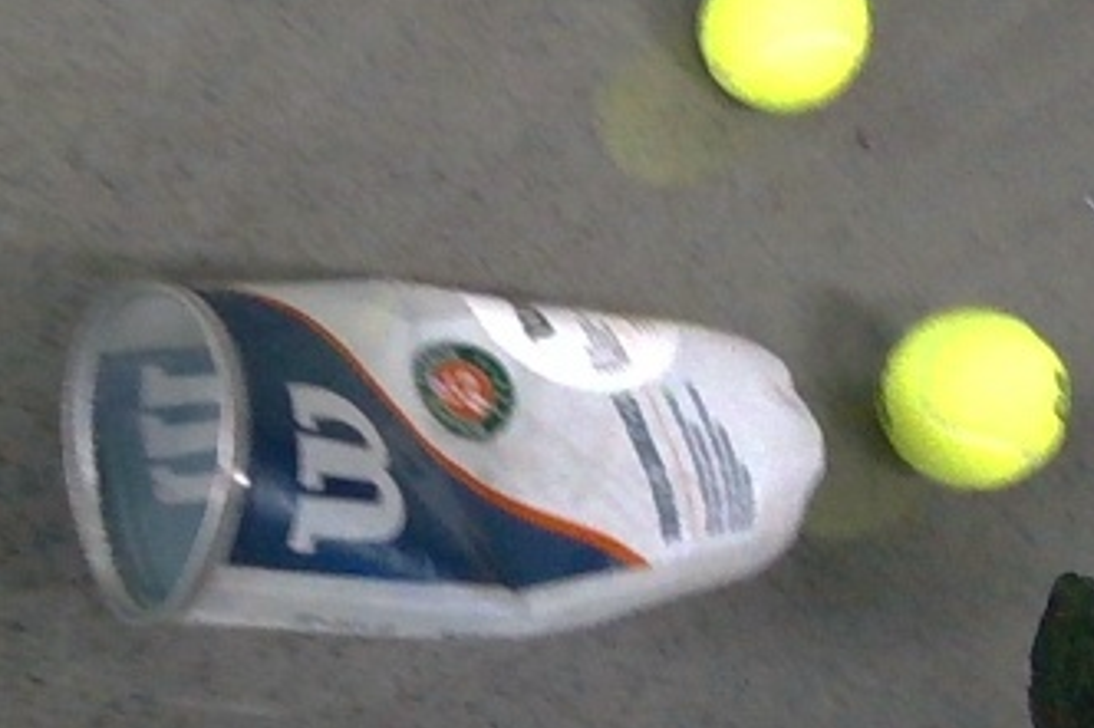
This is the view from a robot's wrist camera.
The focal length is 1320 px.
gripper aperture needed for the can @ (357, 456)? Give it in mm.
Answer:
around 88 mm
